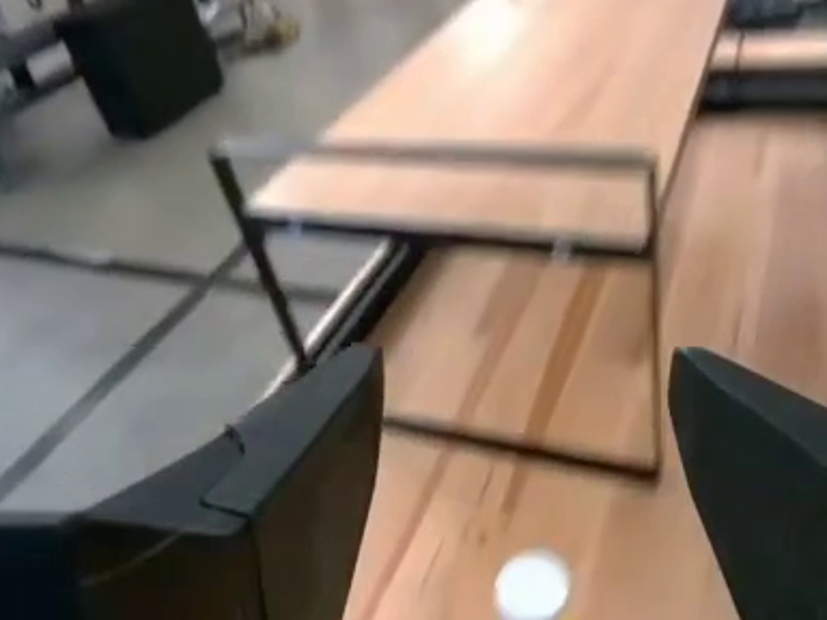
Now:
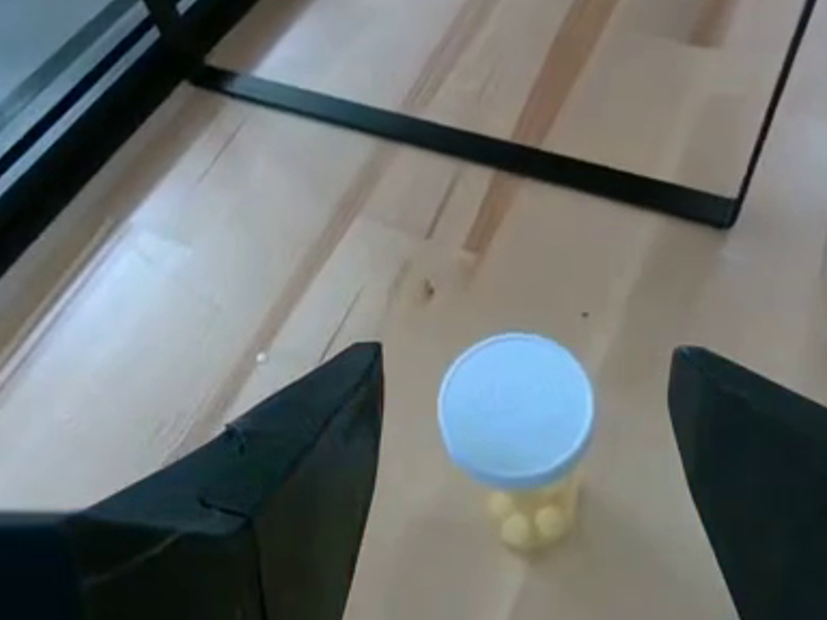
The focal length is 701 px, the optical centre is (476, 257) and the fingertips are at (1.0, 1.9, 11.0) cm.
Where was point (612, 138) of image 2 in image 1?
[584, 428]
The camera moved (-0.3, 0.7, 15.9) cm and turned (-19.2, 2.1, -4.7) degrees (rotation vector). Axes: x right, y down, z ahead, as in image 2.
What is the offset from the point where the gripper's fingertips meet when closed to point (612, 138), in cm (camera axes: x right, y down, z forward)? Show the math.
In image 1: (584, 428)
Lens distortion: small
Corrected for the turn = (584, 428) rotated by (19.2, -2.1, 4.7) degrees = (551, 197)
Parallax in x = 551 - 612 = -61 px
Pixels from centre = 551 - 476 = 75 px
Depth = (focal length × move right - pixels from centre × move ahead) / parallax = (701 × (-0.3) - 75 × 15.9) / (-61) = (-210.3 - 1192.5) / (-61) = -1402.8 / (-61) = 23.0 cm
Right of the camera = (x - centre x) × depth / focal length = (612 - 476) × 23.0 / 701 = 4.5 cm
Down from the camera = (y - centre y) × depth / focal length = (138 - 257) × 23.0 / 701 = -3.9 cm
Offset = (right, down, depth) - fingertips = (4.5, -3.9, 23.0) - (1.0, 1.9, 11.0) = (3.5, -5.8, 12.0) cm
Is that point where the fingertips would close? no
